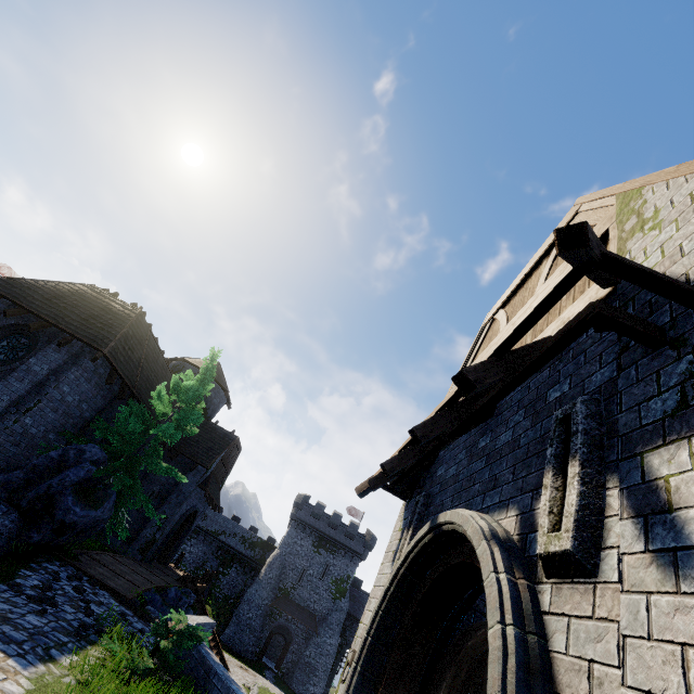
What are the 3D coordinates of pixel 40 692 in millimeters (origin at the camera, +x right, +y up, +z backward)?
(-4359, -4914, -4938)

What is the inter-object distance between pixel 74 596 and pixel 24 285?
13.1 metres

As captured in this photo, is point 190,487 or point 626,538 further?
point 190,487

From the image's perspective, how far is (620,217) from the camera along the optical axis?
12.6ft

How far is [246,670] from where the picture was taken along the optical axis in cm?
3097

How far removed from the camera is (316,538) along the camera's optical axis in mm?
44625

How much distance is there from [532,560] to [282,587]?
48.0 meters

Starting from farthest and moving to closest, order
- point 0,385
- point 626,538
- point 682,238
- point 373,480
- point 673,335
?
point 0,385 > point 373,480 > point 682,238 > point 673,335 > point 626,538

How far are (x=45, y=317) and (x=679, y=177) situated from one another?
60.4ft

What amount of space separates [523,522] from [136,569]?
20.4m

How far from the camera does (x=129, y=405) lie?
15.1 metres

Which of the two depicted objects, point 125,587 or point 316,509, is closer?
point 125,587

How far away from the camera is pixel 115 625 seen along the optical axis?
8.80 metres

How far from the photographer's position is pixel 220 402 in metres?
28.7

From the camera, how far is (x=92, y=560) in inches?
535

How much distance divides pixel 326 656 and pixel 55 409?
41.0 m

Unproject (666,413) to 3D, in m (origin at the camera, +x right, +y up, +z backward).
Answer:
(1.85, -0.39, -2.01)

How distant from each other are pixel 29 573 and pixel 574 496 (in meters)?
13.2

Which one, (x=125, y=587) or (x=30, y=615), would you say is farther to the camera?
(x=125, y=587)

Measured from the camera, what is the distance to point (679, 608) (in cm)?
147

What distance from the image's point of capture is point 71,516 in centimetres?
1085

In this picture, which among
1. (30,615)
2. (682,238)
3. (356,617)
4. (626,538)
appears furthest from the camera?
(356,617)

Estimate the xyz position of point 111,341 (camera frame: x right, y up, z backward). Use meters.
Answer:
(-9.64, 0.24, -14.19)
